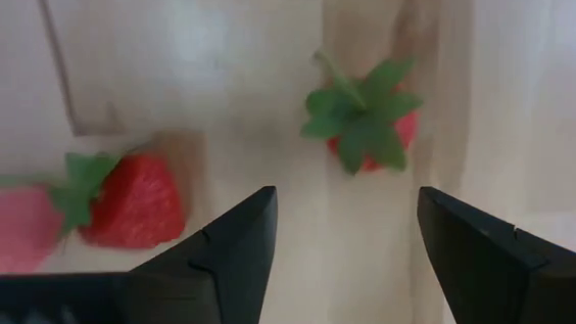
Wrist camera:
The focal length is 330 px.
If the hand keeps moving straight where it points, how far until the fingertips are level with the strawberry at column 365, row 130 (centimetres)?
Approx. 2.5 cm.
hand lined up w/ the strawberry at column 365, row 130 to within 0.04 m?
Yes.
